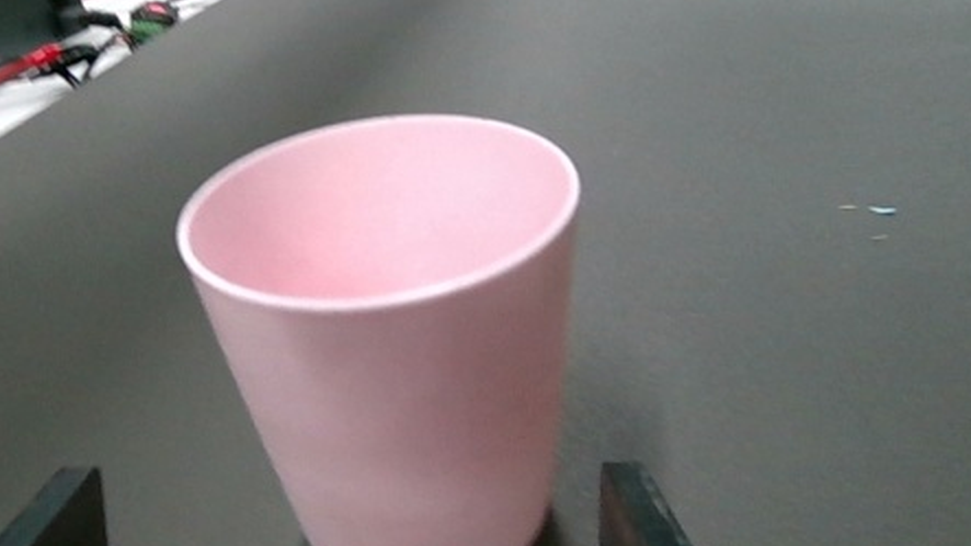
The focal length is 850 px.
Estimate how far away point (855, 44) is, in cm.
44.6
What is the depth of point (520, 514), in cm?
17.3
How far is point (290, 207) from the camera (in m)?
0.188
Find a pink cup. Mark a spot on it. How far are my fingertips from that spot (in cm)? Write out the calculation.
Where the fingertips would meet: pixel (357, 521), depth ≈ 16.4 cm
Pink cup: pixel (382, 262), depth ≈ 20.2 cm
Forward = object depth - fingertip depth = 20.2 - 16.4 = 3.8 cm
Right of the fingertips ≈ 0.4 cm
Down from the fingertips ≈ -4.8 cm
Total distance = sqrt(forward^2 + right^2 + down^2) = sqrt(3.8^2 + 0.4^2 + (-4.8)^2) = 6.1 cm
